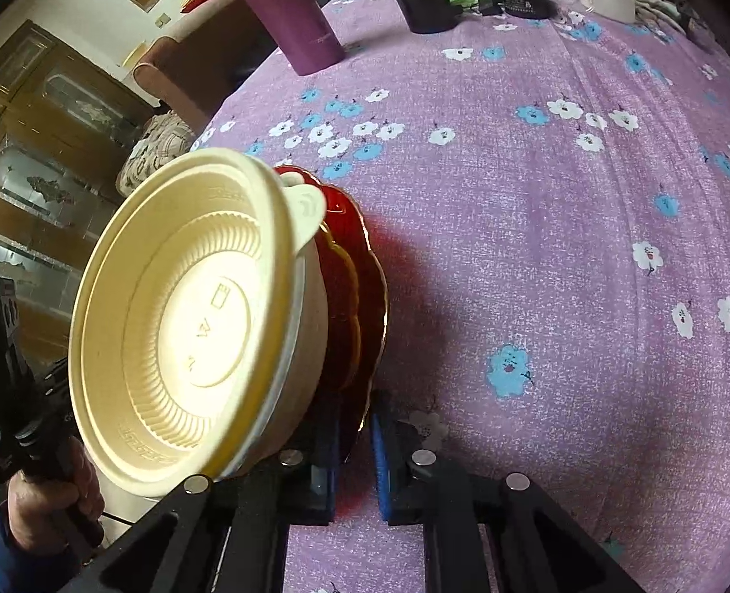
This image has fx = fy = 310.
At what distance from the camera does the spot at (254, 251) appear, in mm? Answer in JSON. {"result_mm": 145}
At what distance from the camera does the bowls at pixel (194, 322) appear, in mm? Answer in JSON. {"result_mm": 142}
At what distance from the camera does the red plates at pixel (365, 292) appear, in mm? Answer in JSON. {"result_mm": 119}
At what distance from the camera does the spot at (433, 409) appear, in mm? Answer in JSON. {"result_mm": 136}
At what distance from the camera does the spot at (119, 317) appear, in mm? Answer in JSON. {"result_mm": 134}
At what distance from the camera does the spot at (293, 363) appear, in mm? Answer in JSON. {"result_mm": 83}
